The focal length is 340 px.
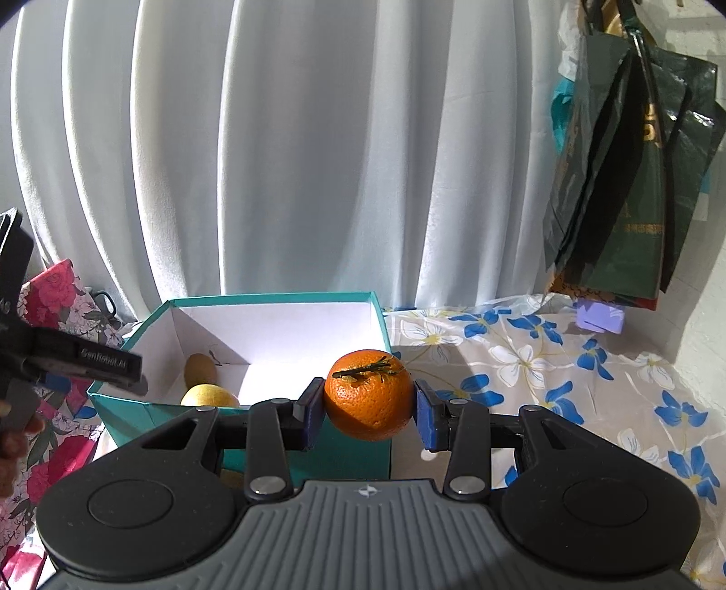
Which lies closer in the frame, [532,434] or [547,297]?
[532,434]

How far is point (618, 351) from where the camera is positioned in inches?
18.33

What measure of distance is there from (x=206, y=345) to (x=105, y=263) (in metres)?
0.276

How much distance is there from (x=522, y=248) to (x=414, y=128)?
29.2 centimetres

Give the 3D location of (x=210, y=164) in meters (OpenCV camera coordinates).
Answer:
(-0.242, -0.218, 0.451)

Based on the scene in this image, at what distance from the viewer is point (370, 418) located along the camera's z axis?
113mm

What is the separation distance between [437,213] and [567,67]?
33.5 cm

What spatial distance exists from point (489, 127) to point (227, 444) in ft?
1.791

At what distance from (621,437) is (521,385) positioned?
6.33 inches

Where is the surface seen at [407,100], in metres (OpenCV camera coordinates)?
(0.061, -0.309, 0.443)

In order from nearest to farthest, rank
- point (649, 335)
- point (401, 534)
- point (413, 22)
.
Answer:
1. point (401, 534)
2. point (413, 22)
3. point (649, 335)

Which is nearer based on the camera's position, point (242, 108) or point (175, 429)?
point (175, 429)

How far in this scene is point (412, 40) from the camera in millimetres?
394

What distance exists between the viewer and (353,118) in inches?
18.08

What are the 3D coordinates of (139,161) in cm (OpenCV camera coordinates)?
(-35.0, -22.2, 40.1)

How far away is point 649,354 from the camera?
17.20 inches

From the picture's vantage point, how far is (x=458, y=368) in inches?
17.98

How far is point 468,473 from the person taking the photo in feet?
0.197

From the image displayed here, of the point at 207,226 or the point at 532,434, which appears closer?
the point at 532,434

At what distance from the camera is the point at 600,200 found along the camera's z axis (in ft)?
1.089

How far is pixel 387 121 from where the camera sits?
462mm

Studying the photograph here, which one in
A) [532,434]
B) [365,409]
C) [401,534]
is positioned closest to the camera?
[401,534]

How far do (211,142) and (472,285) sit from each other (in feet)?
1.672
